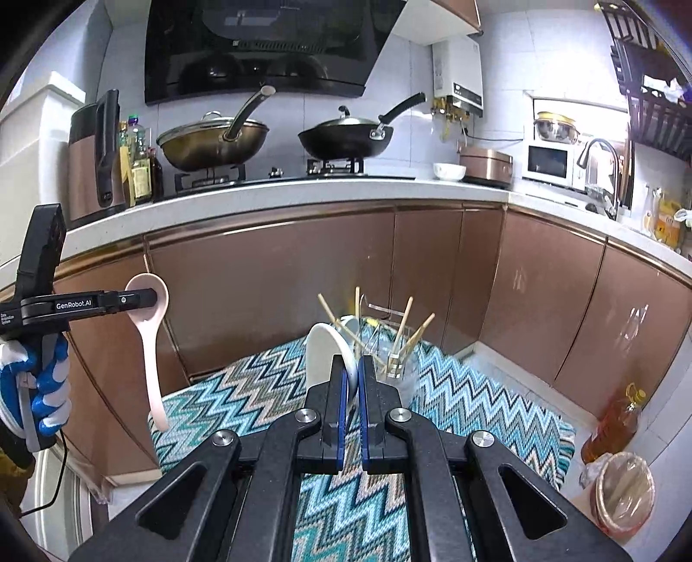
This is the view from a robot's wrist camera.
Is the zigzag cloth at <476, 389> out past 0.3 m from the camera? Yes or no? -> Yes.
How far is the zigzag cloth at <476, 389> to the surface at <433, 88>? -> Approx. 1.541 m.
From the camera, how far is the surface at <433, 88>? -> Approx. 1.138 m.
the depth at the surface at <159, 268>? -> Approx. 0.402 m.
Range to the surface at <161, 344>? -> Approx. 0.451 m.
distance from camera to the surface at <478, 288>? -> Approx. 1.016 m.
